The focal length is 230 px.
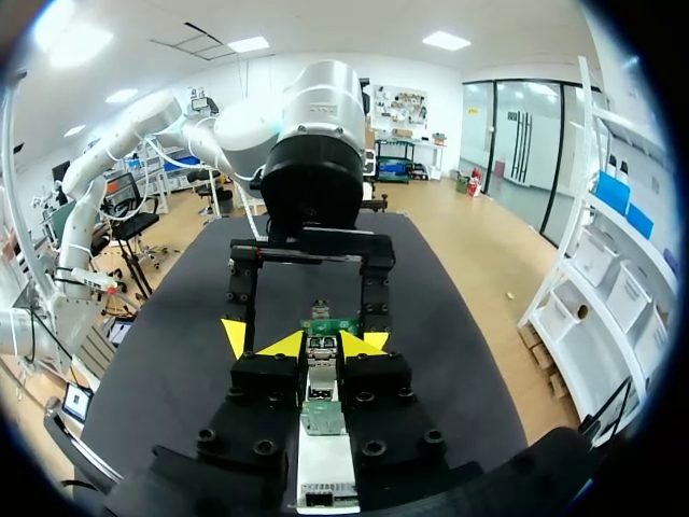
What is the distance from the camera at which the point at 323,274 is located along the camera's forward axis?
0.48m

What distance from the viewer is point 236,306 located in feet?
0.51

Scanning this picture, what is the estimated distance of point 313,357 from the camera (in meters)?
0.11

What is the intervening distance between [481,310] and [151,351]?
1.68 metres

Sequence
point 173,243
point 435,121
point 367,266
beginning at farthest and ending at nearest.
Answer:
point 435,121, point 173,243, point 367,266

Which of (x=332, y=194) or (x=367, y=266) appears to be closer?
(x=332, y=194)

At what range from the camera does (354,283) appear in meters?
0.45

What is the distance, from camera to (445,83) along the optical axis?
10.078 ft

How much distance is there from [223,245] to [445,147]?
15.074 feet

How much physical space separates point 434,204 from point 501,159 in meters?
1.86

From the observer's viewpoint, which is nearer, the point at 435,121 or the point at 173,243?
the point at 173,243

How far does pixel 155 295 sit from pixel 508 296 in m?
2.01

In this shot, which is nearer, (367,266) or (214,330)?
(367,266)

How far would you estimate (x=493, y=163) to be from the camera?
10.281 ft

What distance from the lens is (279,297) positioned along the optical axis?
16.51 inches

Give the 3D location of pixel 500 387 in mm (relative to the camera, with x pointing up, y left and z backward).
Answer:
(-202, -252, -222)

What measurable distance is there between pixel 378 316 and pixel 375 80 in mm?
4352

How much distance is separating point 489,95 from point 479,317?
399.5 centimetres

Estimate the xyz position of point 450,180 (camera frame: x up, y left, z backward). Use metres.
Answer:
(1.431, -2.401, -3.958)

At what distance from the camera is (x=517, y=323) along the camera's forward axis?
3.627ft

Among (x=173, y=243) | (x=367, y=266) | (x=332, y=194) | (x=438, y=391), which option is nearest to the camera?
(x=332, y=194)

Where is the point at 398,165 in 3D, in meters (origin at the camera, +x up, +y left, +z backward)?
(1.489, -1.172, -3.605)

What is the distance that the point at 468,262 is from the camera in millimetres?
1725
